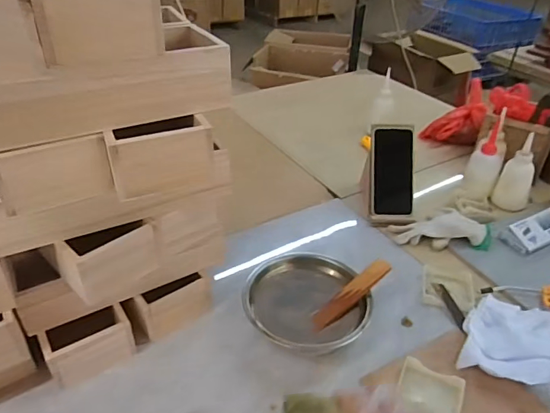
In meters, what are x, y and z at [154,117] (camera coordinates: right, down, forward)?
(-0.121, -0.089, 0.443)

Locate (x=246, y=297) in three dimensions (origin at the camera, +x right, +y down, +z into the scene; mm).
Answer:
(-39, 125, 605)

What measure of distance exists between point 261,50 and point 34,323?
228.4 centimetres

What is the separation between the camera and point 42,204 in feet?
1.403

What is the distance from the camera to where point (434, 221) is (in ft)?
2.694

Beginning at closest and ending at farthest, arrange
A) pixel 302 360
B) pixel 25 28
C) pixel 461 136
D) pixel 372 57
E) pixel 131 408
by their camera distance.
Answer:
pixel 25 28, pixel 131 408, pixel 302 360, pixel 461 136, pixel 372 57

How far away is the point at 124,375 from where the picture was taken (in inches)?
22.40

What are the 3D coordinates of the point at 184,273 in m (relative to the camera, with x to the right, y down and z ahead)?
(-0.128, 0.096, 0.627)

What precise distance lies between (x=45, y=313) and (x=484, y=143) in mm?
860

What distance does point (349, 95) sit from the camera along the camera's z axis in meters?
1.366

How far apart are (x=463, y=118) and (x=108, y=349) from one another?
985 millimetres

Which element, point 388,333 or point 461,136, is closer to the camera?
point 388,333

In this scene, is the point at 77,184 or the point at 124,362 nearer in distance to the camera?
the point at 77,184

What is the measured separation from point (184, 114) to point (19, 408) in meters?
0.424

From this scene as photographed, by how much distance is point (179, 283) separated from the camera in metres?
0.625

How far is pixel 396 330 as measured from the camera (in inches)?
25.51

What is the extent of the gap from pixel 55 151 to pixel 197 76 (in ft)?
0.495

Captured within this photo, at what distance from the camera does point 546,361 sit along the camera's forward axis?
1.851 feet

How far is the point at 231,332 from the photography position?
1.993ft

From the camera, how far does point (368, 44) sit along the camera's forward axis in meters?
2.544

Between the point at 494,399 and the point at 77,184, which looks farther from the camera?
the point at 494,399

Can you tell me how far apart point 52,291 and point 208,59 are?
330 millimetres

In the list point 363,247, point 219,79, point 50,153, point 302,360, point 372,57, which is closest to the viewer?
point 50,153
